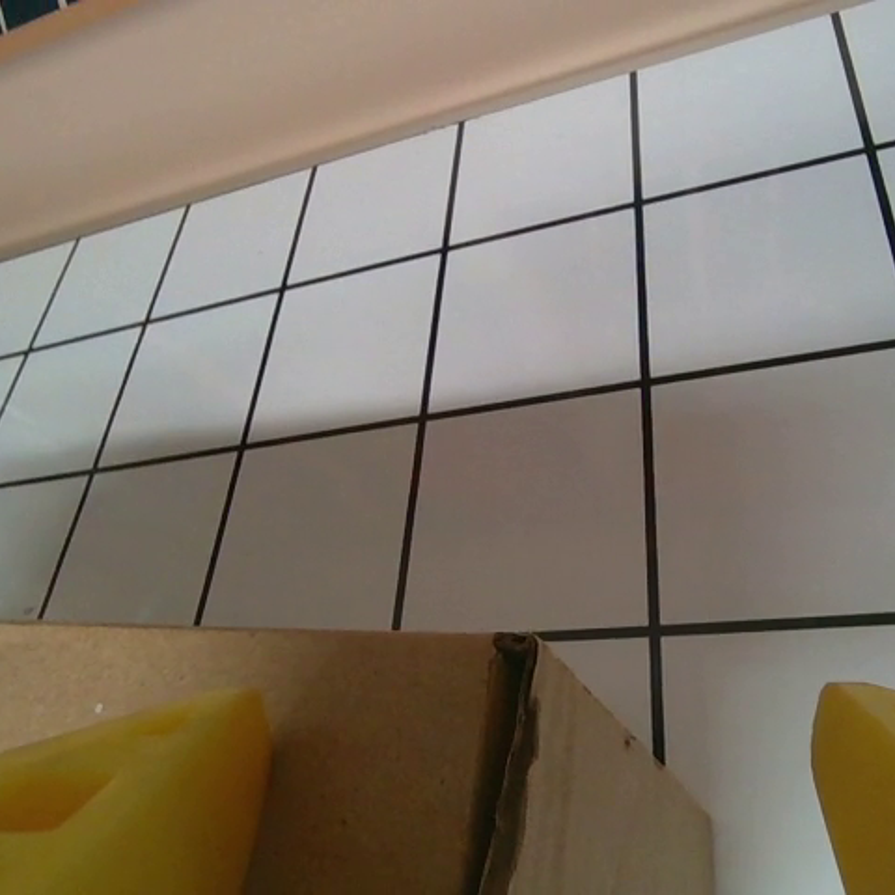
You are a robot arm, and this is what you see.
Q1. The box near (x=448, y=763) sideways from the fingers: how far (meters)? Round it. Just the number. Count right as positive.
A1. -0.01

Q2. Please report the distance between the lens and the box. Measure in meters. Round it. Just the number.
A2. 0.09

